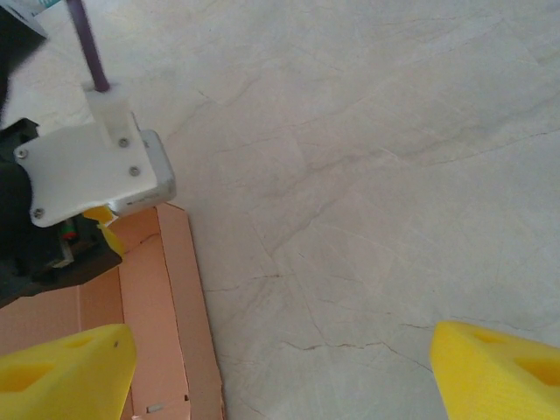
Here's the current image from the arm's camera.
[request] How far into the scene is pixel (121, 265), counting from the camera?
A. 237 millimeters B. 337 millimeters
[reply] B
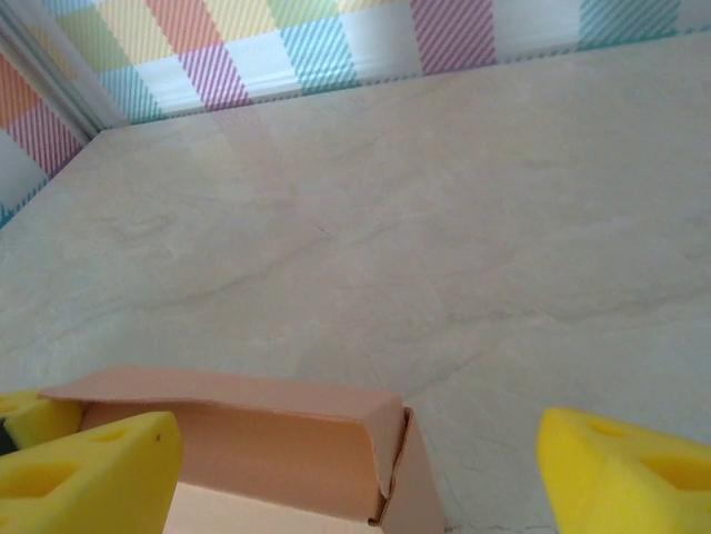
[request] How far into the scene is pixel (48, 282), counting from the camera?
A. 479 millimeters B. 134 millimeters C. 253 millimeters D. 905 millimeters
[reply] A
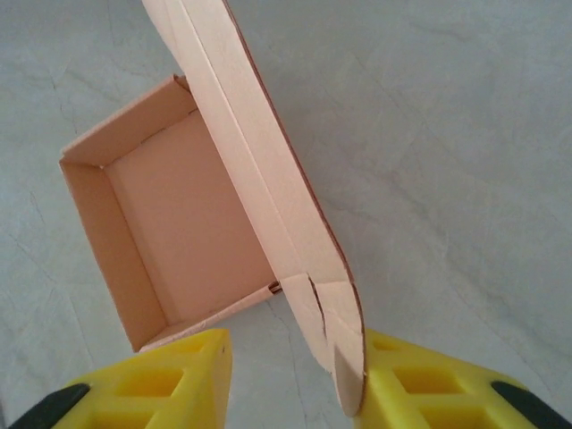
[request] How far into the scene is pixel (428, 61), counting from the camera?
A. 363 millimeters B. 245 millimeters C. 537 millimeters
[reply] B
